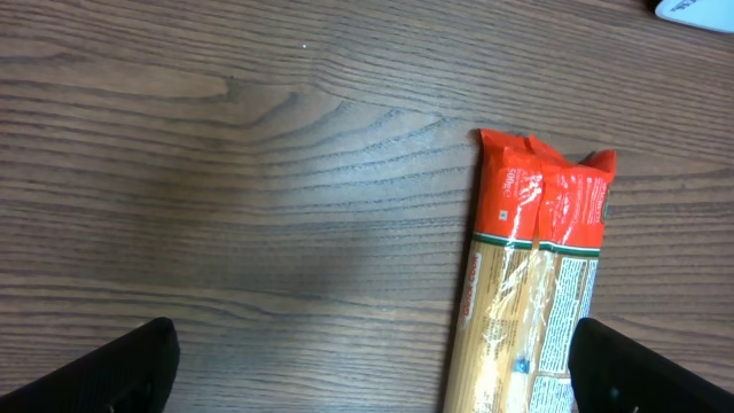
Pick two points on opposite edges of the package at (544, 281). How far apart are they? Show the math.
Physical size ≈ 7.9 cm
Edge pixels: (467, 271), (592, 288)
Apparent size = √((592 - 467)² + (288 - 271)²) = 126 px
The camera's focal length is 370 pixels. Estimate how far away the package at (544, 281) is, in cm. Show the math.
Distance = focal length × physical size / apparent size = 370 × 7.9 / 126 = 23.2 cm
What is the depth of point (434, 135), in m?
0.236
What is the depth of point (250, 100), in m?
0.215
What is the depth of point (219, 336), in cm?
22.3
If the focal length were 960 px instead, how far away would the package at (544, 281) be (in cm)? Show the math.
Distance = focal length × physical size / apparent size = 960 × 7.9 / 126 = 60.2 cm
